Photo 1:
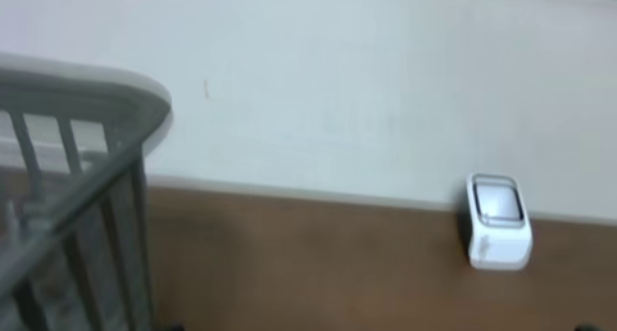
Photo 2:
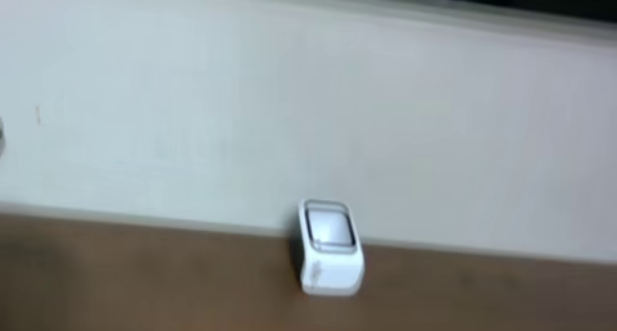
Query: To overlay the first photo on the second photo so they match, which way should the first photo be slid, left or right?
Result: left
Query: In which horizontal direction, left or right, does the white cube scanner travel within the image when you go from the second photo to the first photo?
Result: right
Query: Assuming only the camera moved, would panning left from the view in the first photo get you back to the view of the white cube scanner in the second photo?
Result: no
